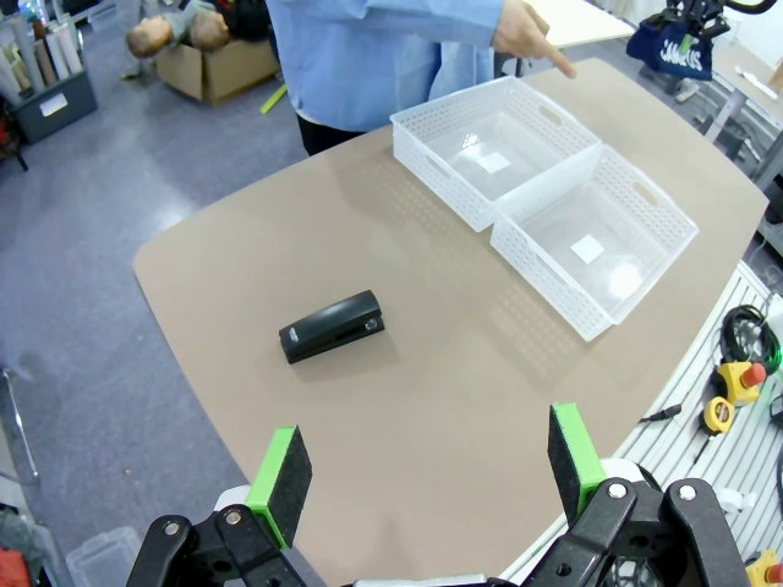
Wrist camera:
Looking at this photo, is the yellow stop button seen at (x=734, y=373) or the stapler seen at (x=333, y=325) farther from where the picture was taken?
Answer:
The yellow stop button, I'd say.
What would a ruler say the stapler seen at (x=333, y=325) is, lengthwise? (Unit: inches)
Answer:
Estimated 4.5 in.
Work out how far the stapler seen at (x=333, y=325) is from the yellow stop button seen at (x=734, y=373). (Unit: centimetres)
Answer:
Roughly 71.3 cm.
